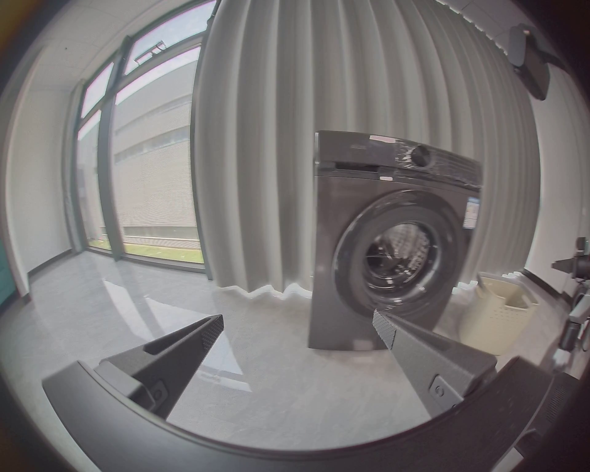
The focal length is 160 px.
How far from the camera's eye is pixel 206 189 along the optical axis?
2.713ft

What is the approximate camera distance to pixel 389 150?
13.87 inches

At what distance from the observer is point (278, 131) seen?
700 mm

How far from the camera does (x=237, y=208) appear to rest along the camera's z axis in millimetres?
826

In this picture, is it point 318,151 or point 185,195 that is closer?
point 318,151

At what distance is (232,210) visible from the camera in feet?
2.80

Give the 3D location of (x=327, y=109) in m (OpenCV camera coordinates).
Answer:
(0.175, -0.652, 0.684)

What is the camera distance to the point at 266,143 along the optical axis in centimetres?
74.2

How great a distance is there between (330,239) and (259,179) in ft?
1.87

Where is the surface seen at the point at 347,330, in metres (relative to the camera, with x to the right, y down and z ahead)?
(0.213, 0.382, 0.560)

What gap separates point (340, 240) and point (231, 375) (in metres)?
0.68

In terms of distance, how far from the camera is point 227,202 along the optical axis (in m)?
0.86

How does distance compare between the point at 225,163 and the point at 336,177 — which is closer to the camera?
the point at 336,177

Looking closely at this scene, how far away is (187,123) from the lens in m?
0.89

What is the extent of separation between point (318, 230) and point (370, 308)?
1.168ft

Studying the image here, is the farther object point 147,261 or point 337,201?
point 147,261

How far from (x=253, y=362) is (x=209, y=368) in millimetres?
194
